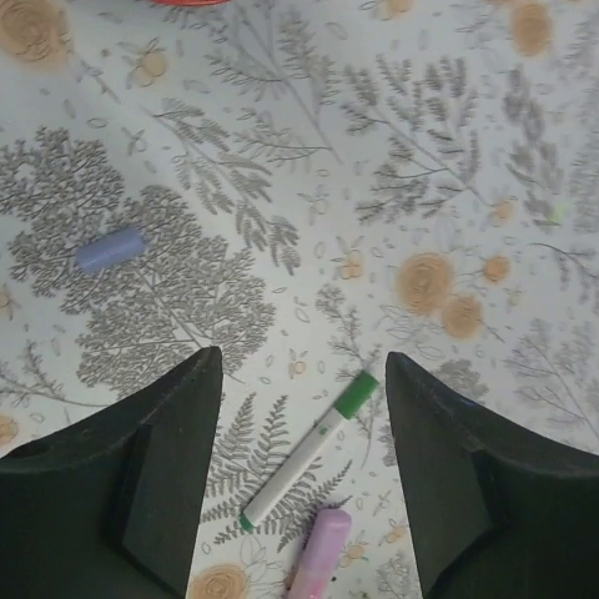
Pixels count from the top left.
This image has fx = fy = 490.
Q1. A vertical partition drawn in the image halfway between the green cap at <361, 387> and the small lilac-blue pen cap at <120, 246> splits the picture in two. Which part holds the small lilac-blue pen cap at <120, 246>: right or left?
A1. left

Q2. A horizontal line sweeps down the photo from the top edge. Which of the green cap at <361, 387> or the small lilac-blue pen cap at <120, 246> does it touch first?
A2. the small lilac-blue pen cap

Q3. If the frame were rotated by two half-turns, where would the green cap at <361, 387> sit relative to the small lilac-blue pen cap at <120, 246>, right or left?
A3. right

